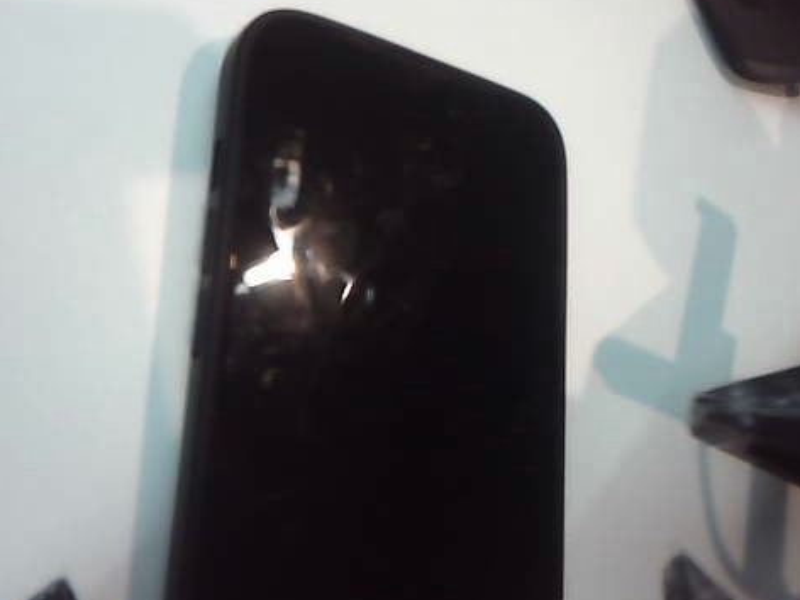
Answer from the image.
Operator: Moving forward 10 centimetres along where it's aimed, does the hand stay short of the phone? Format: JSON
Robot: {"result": false}
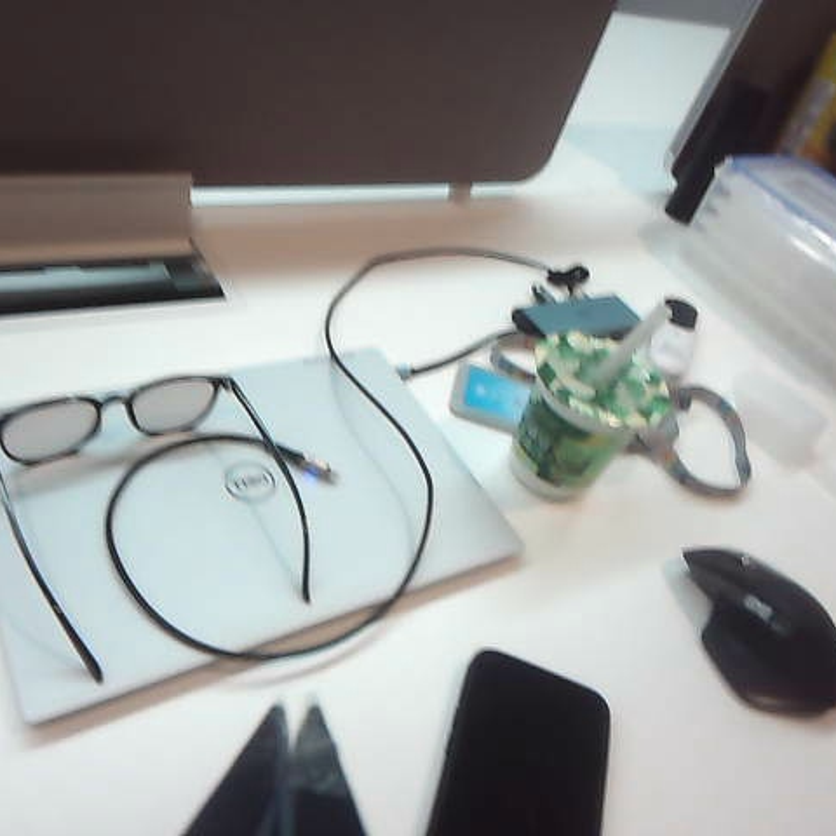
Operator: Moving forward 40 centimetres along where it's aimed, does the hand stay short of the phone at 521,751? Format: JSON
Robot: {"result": false}
